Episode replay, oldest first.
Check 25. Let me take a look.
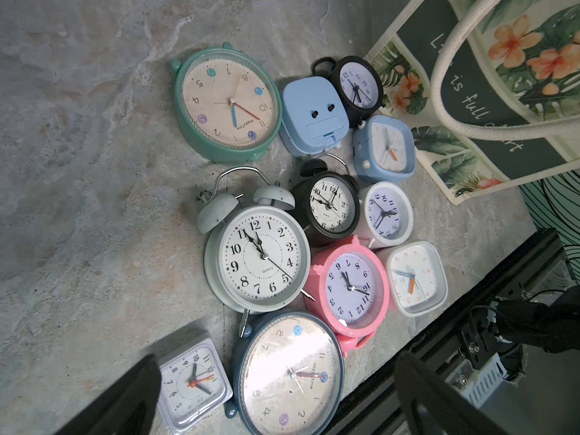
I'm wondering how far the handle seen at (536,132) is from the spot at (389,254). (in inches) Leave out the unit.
8.1
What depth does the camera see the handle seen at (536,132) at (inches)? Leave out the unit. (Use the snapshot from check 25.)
11.5
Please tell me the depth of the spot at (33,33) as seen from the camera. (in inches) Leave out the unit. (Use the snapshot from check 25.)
9.7
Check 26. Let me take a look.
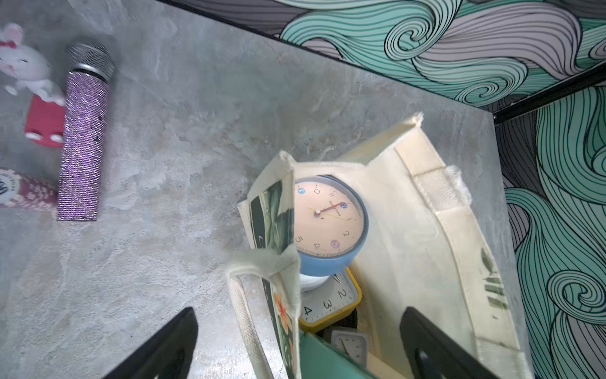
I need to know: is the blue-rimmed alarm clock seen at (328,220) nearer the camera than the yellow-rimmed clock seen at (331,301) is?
yes
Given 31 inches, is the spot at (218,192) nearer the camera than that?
yes
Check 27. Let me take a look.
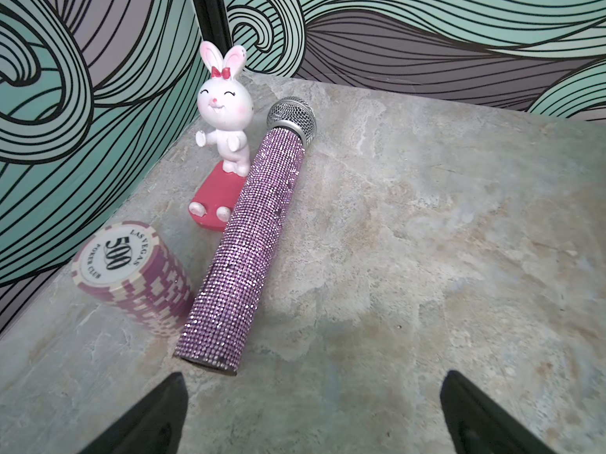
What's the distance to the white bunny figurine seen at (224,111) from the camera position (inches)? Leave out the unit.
8.6
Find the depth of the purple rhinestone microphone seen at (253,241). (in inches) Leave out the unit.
7.2
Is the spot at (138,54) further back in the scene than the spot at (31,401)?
yes
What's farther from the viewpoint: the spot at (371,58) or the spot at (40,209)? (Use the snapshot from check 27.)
spot at (371,58)
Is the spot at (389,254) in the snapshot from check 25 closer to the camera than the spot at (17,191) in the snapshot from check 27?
no
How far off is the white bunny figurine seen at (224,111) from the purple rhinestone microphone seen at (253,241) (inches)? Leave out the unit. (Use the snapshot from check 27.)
4.3
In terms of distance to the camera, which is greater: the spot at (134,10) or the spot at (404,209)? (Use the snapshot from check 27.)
spot at (134,10)
